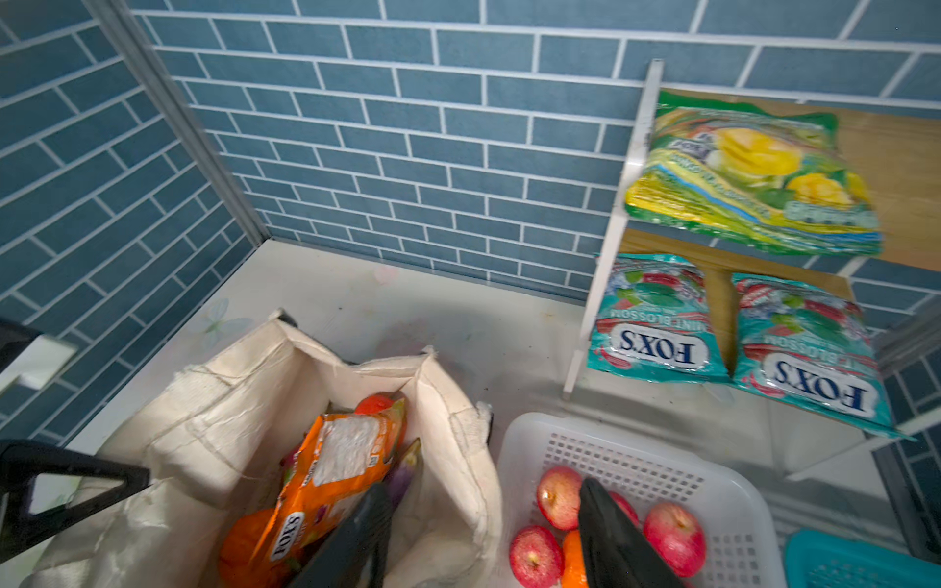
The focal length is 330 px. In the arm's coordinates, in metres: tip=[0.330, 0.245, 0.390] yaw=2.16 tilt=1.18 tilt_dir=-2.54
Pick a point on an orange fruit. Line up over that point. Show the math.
Orange fruit: at (570, 544)
Where the gripper would land: (488, 575)
Error right in the image ≈ 0.089 m
Error up in the image ≈ 0.028 m
Image right, in the arm's axes = (cos(yaw), sin(yaw)) = (cos(2.16), sin(2.16)) = (-0.556, 0.831)
Image up, in the arm's axes = (-sin(yaw), cos(yaw)) = (-0.831, -0.556)
Move = error right · image right + error up · image up = 0.089 · (-0.556, 0.831) + 0.028 · (-0.831, -0.556) = (-0.073, 0.058) m
Target = tip + move = (0.330, 0.245) + (-0.073, 0.058) = (0.257, 0.303) m
Distance to move = √((-0.073)² + 0.058²) = 0.093 m
Lined up before the move (within 0.02 m)? 0.093 ≥ 0.02, so no
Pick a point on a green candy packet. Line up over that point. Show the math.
Green candy packet: at (652, 335)
Where the gripper would land: (488, 575)
Error right in the image ≈ 0.181 m
Error up in the image ≈ 0.182 m
Image right, in the arm's axes = (cos(yaw), sin(yaw)) = (cos(2.16), sin(2.16)) = (-0.556, 0.831)
Image up, in the arm's axes = (-sin(yaw), cos(yaw)) = (-0.831, -0.556)
Move = error right · image right + error up · image up = 0.181 · (-0.556, 0.831) + 0.182 · (-0.831, -0.556) = (-0.252, 0.049) m
Target = tip + move = (0.330, 0.245) + (-0.252, 0.049) = (0.078, 0.294) m
Distance to move = √((-0.252)² + 0.049²) = 0.257 m
Lined up before the move (within 0.02 m)? 0.257 ≥ 0.02, so no
